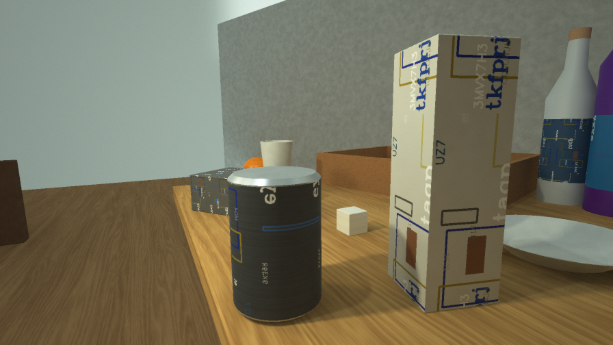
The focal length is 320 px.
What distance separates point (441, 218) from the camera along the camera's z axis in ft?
0.777

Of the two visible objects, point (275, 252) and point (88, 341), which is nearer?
point (275, 252)

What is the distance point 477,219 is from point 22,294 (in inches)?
80.28

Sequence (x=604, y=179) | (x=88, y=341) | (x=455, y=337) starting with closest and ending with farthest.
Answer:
(x=455, y=337) < (x=604, y=179) < (x=88, y=341)

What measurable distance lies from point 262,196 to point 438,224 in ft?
0.437

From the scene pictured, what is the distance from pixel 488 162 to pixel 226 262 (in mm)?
268

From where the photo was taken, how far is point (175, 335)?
1210mm

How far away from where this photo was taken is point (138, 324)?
4.195 ft

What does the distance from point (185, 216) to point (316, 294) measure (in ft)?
1.105

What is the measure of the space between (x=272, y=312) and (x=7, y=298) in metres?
1.926

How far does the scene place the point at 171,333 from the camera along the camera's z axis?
48.27 inches

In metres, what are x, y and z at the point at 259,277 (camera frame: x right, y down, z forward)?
(-0.034, 0.076, 0.228)

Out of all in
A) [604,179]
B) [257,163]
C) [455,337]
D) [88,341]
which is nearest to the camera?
[455,337]

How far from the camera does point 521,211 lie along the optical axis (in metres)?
0.519

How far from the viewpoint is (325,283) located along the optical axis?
296 mm

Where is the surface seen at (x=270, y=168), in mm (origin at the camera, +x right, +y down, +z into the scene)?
(-31, -3, 270)

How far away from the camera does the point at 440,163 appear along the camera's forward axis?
0.754 ft

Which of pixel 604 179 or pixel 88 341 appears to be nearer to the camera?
pixel 604 179

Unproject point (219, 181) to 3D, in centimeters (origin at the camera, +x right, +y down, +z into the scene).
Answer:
(-14.0, 1.4, 51.1)

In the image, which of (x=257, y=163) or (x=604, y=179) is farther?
(x=257, y=163)

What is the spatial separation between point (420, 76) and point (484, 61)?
43 mm

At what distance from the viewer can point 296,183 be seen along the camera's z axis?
222mm

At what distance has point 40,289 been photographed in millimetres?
1567
